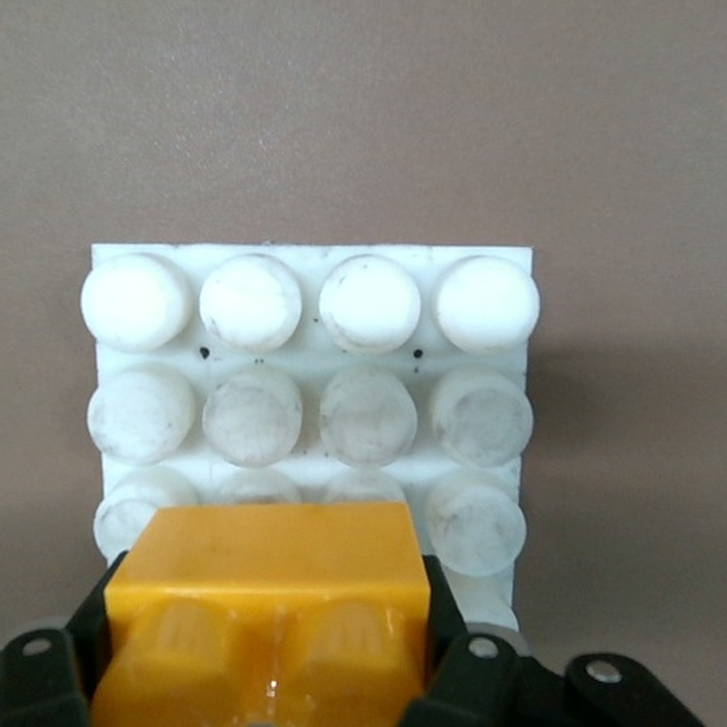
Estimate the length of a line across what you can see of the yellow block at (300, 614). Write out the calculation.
Actual span ≈ 6.1 cm
Opposite edges: (108, 614), (426, 614)
Span in the image = 426 - 108 = 318 px
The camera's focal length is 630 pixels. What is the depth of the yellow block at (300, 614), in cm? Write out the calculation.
Distance from the camera = focal length * actual span / span in the image = 630 * 6.1 / 318 = 12.1 cm
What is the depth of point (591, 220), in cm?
18.4
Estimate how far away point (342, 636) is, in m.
0.109
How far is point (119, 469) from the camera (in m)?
0.190
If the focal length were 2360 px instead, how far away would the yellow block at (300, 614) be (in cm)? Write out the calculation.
Distance from the camera = focal length * actual span / span in the image = 2360 * 6.1 / 318 = 45.3 cm
